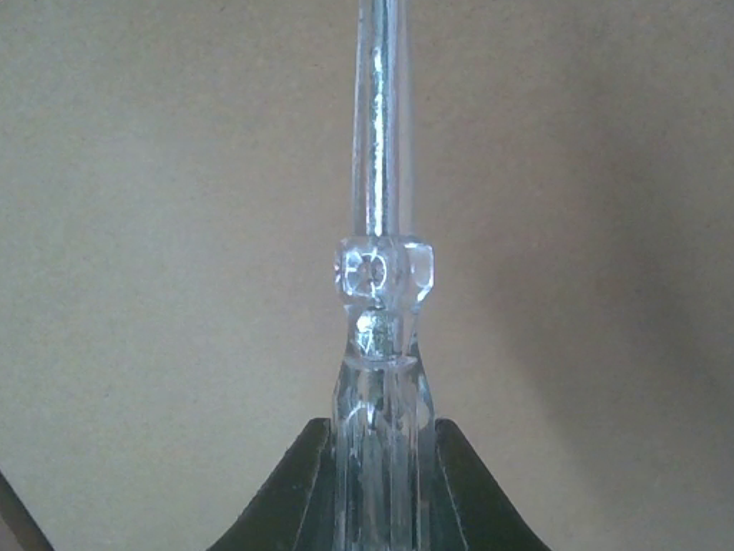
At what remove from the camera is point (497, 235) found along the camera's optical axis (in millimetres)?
158

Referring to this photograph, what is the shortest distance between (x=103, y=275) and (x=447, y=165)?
11.3 cm

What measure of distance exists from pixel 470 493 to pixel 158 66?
155 millimetres

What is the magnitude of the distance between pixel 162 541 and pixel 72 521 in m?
0.032

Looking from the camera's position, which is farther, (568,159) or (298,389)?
(298,389)

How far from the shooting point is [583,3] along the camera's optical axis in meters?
0.147

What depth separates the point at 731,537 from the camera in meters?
0.158

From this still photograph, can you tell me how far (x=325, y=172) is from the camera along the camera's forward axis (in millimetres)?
164

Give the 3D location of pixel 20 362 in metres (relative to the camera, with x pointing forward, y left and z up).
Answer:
(0.188, 0.114, -0.029)

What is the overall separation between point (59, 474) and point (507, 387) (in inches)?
5.85

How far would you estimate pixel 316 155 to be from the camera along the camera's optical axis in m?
0.164

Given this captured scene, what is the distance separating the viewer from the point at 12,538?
0.639ft

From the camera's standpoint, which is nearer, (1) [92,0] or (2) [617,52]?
(2) [617,52]

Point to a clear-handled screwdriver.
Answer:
(379, 196)

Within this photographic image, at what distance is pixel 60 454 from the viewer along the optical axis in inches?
7.45

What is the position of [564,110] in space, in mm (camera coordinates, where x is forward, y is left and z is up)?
(151, -54, 45)

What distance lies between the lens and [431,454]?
0.076m

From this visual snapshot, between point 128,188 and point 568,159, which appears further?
point 128,188
